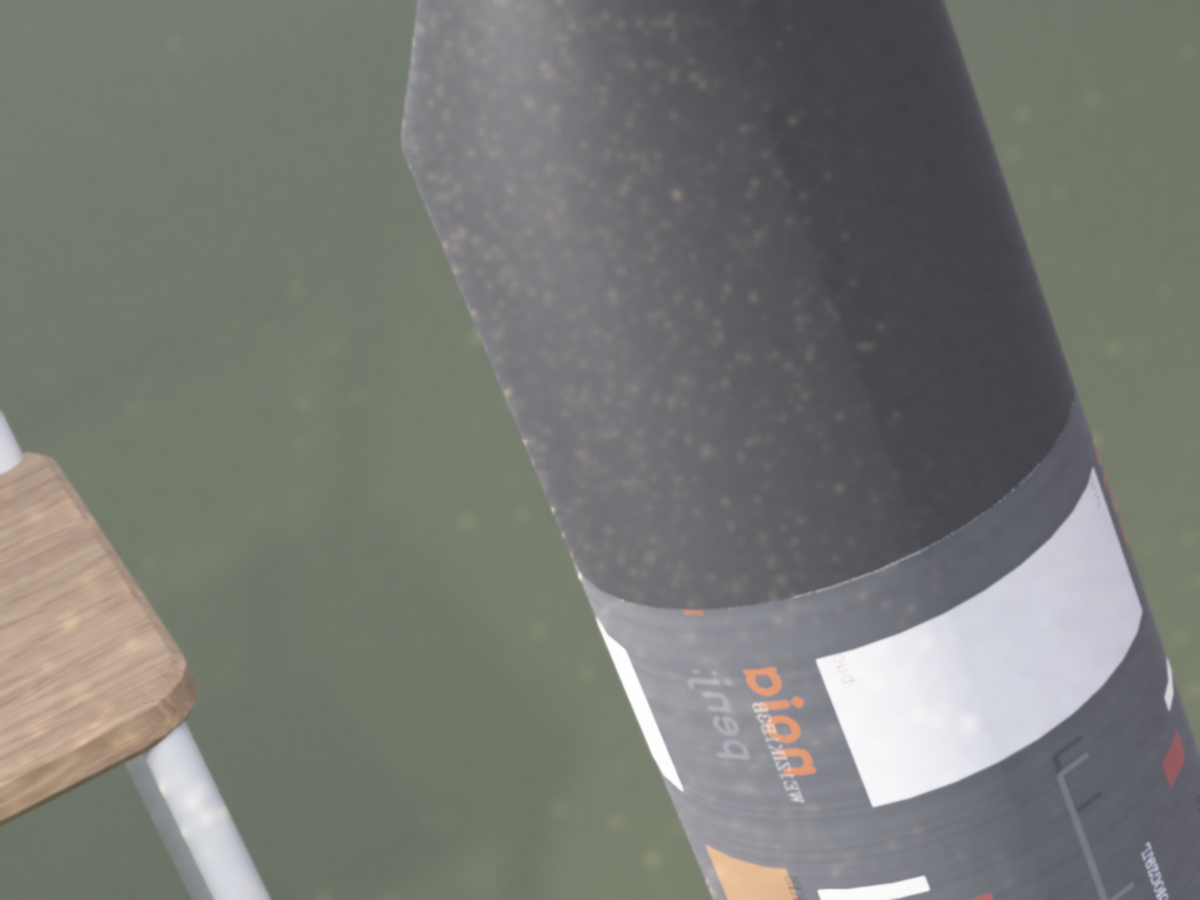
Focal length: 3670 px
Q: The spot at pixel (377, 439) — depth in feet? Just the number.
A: 10.8
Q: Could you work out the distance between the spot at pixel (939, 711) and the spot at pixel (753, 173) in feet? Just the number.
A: 0.3
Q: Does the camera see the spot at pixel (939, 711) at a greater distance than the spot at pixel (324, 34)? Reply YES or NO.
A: NO.
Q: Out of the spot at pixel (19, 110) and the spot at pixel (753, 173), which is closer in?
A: spot at pixel (753, 173)
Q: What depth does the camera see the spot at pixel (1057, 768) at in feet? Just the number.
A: 1.9
